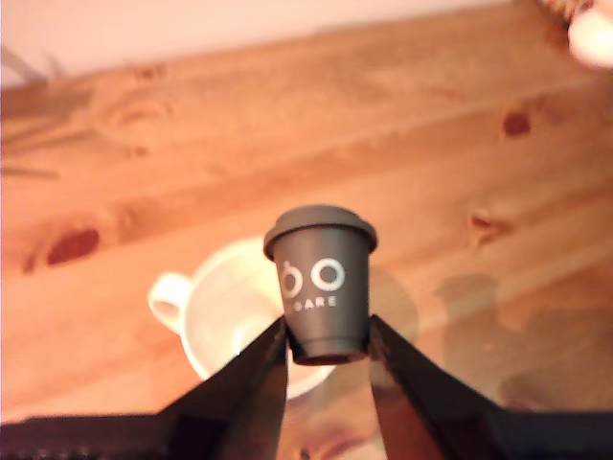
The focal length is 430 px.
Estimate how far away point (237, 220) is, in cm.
34.0
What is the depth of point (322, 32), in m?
0.512
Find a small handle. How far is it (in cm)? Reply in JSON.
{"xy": [170, 291], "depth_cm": 22.6}
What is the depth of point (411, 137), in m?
0.409
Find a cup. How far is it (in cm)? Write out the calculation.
Position in the image: (320, 244)
Edge pixels: (320, 205), (320, 364)
Span in the image = 364 - 205 = 159 px
Physical span: about 4.5 cm
Depth = focal length * physical span / span in the image = 430 * 4.5 / 159 = 12.2 cm
